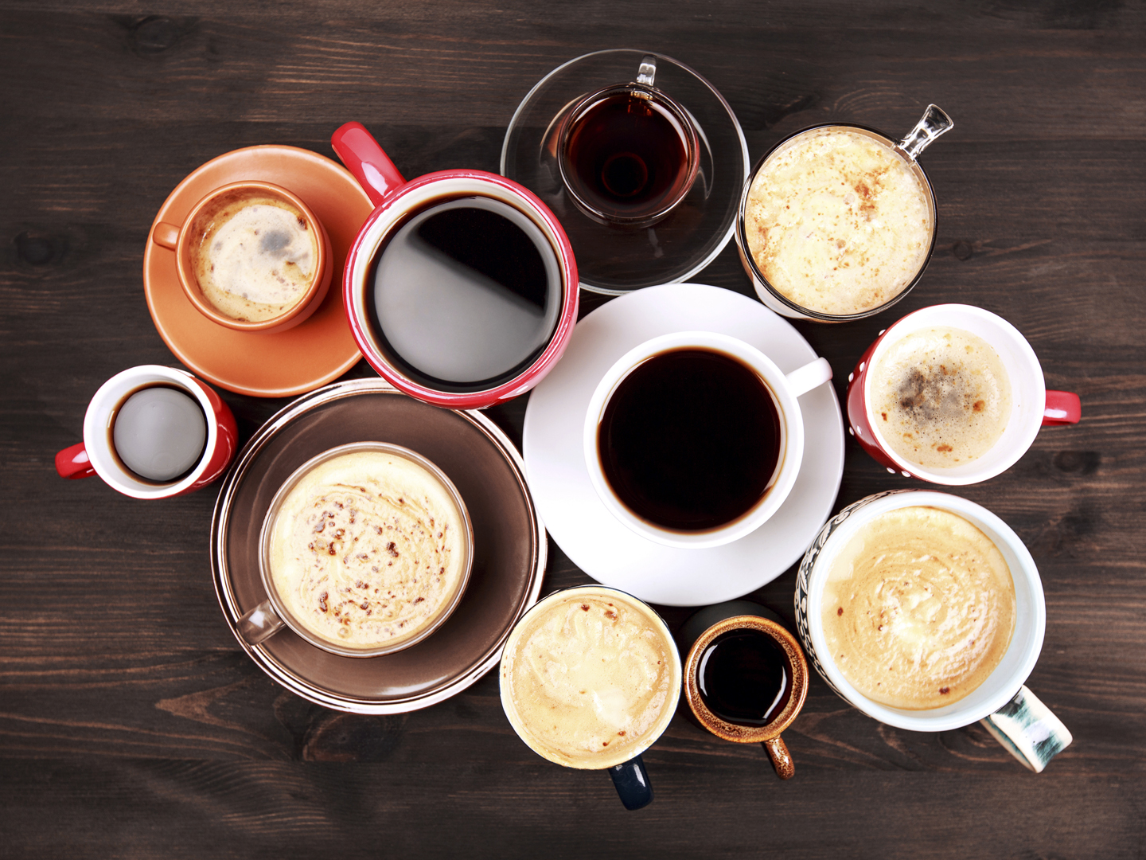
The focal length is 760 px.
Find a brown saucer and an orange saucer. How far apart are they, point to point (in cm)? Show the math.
Brown saucer: pixel (486, 508), depth: about 36.9 cm
Orange saucer: pixel (258, 349), depth: about 36.7 cm
Gap in the image plane: about 13.3 cm
Depth gap = 36.9 - 36.7 = 0.2 cm
Straight-line distance = sqrt(gap in the image plane^2 + depth gap^2) = sqrt(13.3^2 + 0.2^2) = 13.3 cm
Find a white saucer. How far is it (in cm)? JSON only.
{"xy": [585, 503], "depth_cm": 35.0}
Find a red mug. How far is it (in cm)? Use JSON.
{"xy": [442, 313], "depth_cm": 33.1}
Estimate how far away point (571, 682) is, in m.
0.342
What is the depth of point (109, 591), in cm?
39.4
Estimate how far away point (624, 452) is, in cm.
33.8
